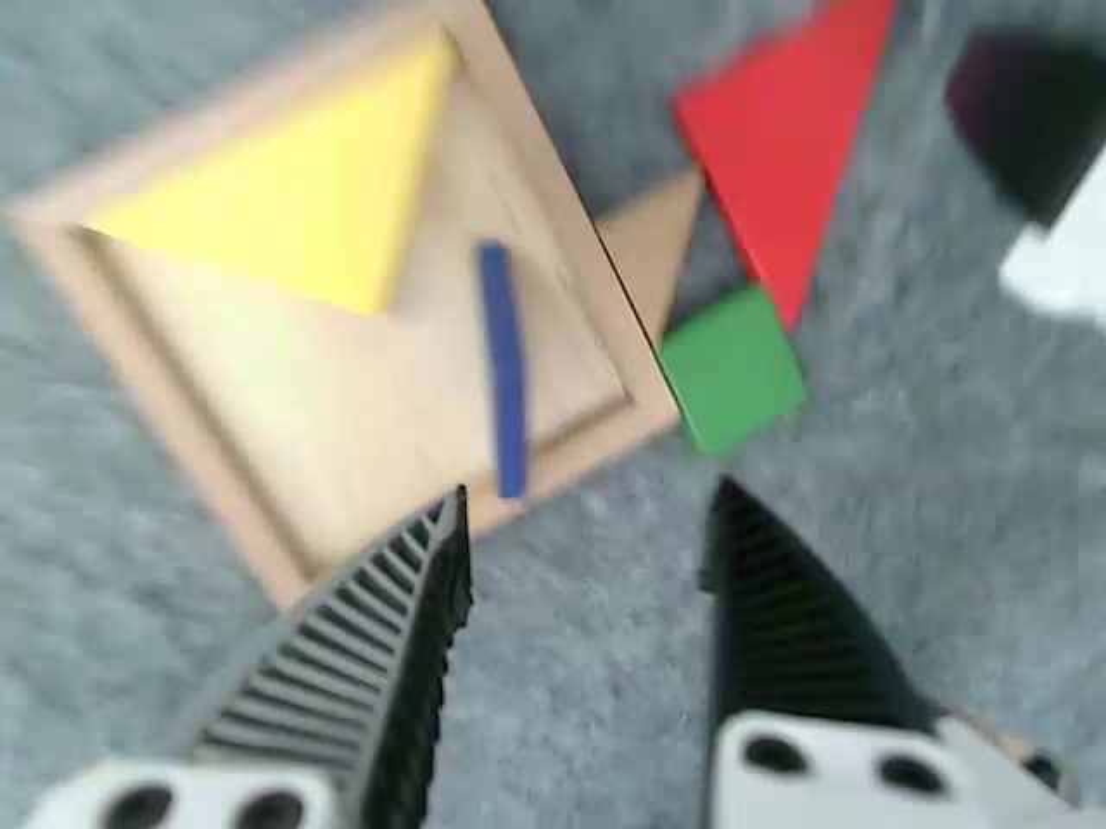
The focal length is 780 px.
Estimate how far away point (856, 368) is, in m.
0.227
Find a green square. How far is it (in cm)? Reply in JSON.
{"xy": [730, 367], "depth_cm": 21.8}
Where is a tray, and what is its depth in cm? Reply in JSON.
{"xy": [562, 215], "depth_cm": 20.8}
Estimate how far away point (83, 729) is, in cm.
21.3
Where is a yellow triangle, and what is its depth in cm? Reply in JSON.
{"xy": [303, 192], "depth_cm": 19.0}
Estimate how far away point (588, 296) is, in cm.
21.2
